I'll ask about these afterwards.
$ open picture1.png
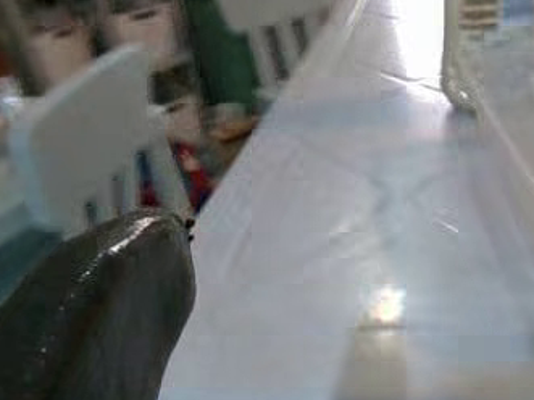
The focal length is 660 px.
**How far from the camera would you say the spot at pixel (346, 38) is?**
0.602 m, roughly.

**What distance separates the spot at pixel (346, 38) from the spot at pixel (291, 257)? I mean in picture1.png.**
0.369 m

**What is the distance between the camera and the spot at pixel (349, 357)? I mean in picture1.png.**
About 0.222 m from the camera.

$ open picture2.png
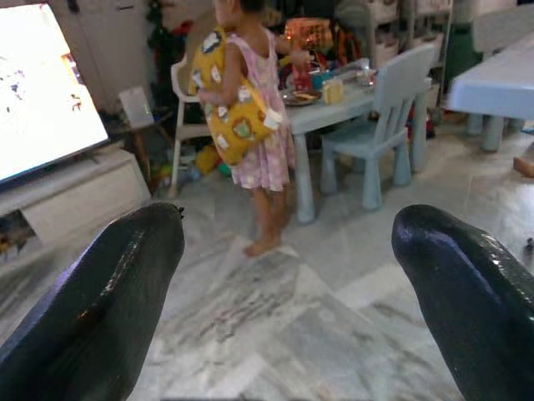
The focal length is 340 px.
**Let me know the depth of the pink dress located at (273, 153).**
Roughly 1.177 m.

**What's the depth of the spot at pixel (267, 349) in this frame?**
I'd estimate 0.987 m.

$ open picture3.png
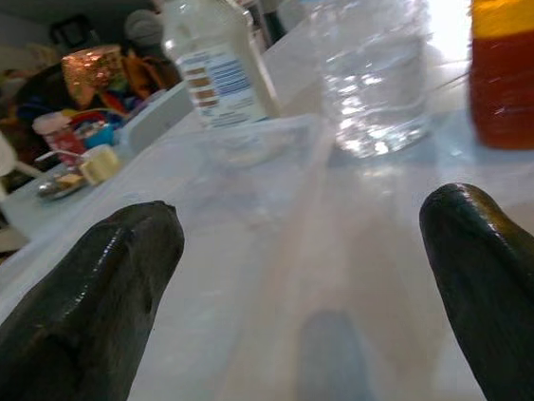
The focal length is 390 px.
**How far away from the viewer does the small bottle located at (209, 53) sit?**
The camera is 0.233 m from the small bottle located at (209, 53).

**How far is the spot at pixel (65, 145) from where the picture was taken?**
Roughly 1.186 m.

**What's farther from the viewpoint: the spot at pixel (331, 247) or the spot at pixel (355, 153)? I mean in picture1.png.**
the spot at pixel (355, 153)

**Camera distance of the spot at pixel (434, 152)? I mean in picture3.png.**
The spot at pixel (434, 152) sits about 0.218 m away.

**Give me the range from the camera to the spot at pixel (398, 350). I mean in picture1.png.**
0.221 m, roughly.

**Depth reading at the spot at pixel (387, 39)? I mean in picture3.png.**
The depth is 0.191 m.

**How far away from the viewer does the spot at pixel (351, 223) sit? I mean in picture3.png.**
It's roughly 0.194 m from the lens.

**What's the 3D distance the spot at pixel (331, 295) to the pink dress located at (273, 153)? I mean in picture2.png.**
Around 0.517 m.

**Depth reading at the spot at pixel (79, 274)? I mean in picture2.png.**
That's 0.064 m.

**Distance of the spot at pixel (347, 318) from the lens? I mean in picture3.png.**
That's 0.149 m.

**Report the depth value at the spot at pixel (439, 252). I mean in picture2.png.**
Close to 0.080 m.

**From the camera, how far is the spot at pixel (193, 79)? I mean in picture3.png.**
The camera is 0.242 m from the spot at pixel (193, 79).

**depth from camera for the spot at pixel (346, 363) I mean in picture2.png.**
The camera is 0.917 m from the spot at pixel (346, 363).

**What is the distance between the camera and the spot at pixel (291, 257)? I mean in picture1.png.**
I'd estimate 0.283 m.

